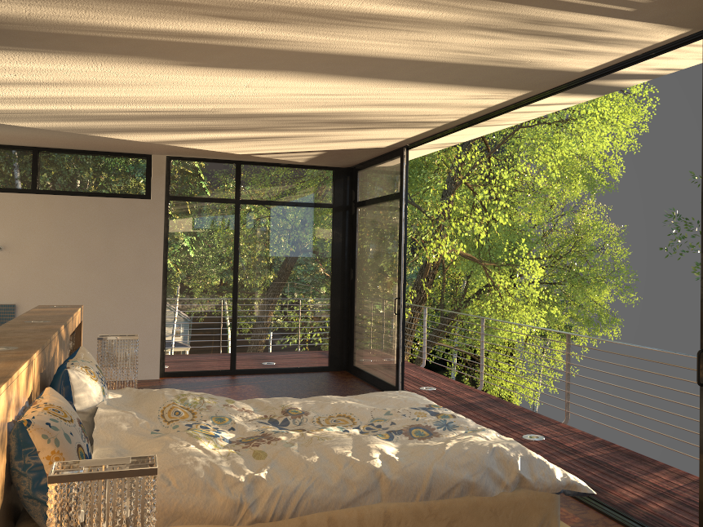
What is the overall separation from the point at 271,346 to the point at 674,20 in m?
6.47

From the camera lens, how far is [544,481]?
2894 millimetres

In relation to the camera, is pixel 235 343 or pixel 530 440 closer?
pixel 530 440

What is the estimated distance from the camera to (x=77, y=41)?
2.40 metres

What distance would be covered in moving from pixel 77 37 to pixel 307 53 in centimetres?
88

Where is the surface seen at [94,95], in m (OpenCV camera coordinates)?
(-1.13, -0.74, 3.25)

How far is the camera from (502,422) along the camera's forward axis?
6108mm

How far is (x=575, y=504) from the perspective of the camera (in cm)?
407

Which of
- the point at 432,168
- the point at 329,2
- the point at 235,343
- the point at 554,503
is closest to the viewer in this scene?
the point at 329,2

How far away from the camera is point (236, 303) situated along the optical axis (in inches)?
336

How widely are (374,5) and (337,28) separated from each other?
0.86ft

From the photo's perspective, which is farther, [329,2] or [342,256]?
[342,256]

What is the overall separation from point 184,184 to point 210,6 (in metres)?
6.35

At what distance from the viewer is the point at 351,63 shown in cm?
313

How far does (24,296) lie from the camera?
25.7ft

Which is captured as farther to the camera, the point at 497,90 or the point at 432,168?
the point at 432,168

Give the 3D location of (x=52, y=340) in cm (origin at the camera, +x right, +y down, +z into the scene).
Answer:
(-144, 37, 364)

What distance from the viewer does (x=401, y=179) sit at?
23.3ft

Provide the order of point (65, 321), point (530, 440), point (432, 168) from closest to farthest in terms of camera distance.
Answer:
point (65, 321) → point (530, 440) → point (432, 168)

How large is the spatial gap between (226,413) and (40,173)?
17.9 ft

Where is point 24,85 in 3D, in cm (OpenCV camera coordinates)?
(-128, -70, 293)

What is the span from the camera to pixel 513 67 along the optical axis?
3.62 m

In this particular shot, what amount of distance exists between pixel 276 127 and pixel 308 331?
4302 mm
